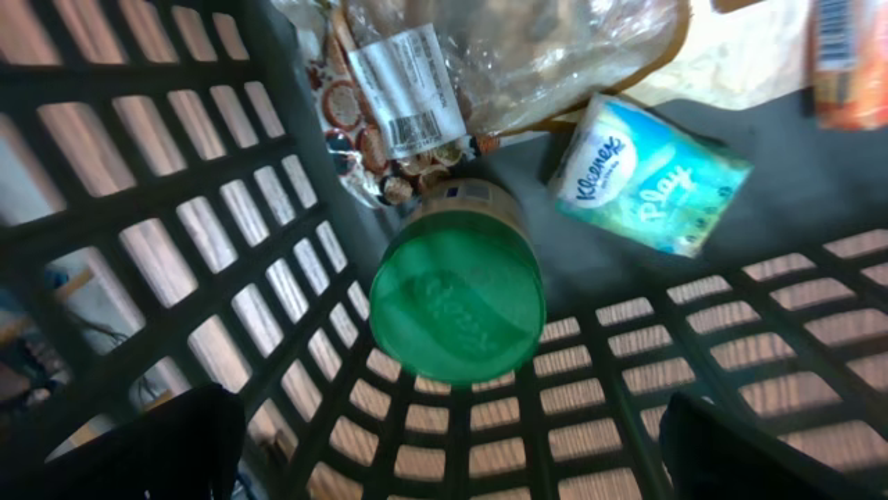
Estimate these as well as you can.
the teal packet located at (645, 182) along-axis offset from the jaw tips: 11.9 cm.
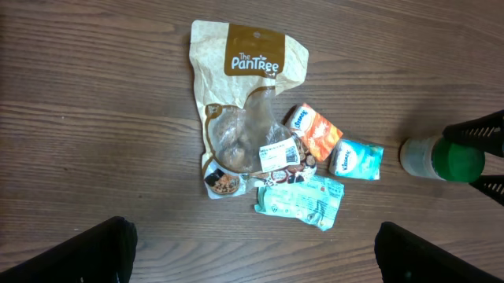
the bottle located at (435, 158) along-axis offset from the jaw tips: 23.4 cm.
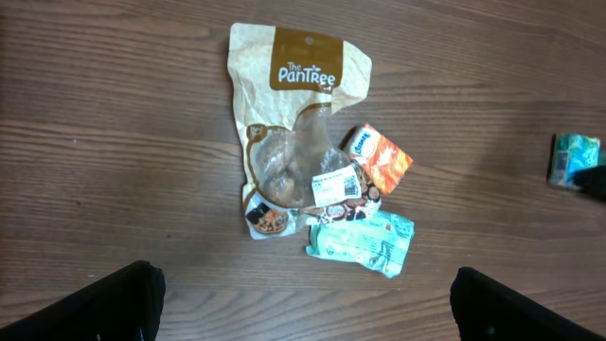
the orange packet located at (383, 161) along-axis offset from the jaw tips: 24.9 cm.
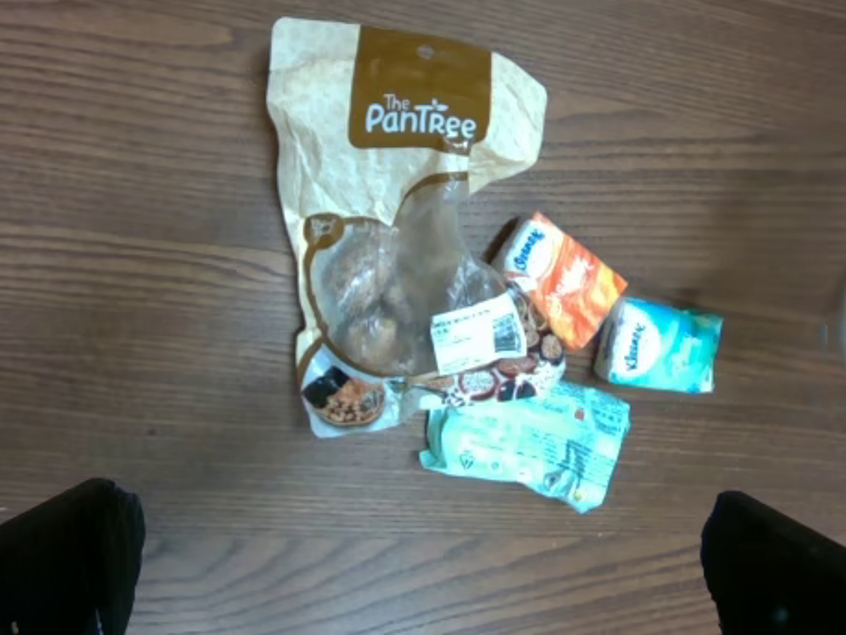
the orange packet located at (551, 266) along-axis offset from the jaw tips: 25.1 cm.
